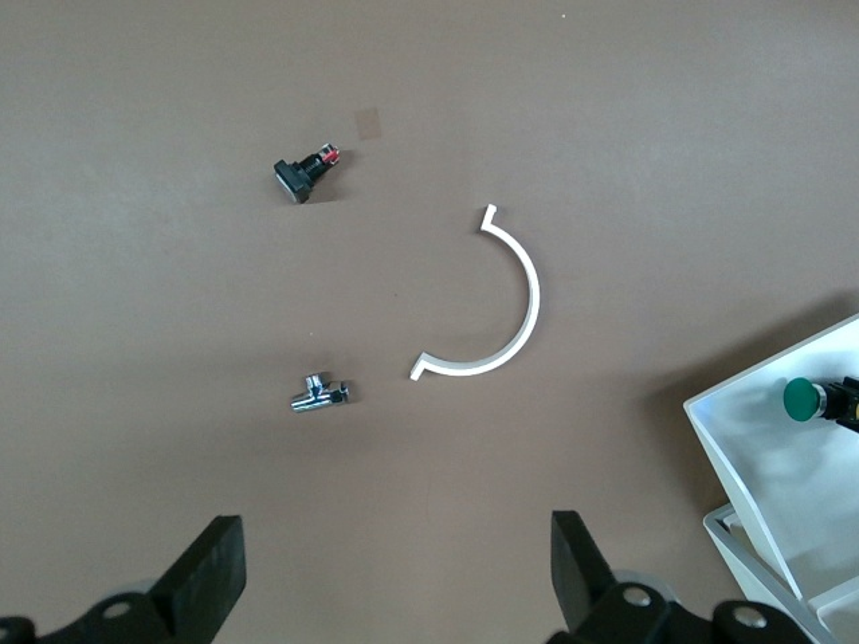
> I need the distance between the fingertips and the white curved strip. I need it in millimetres.
378 millimetres.
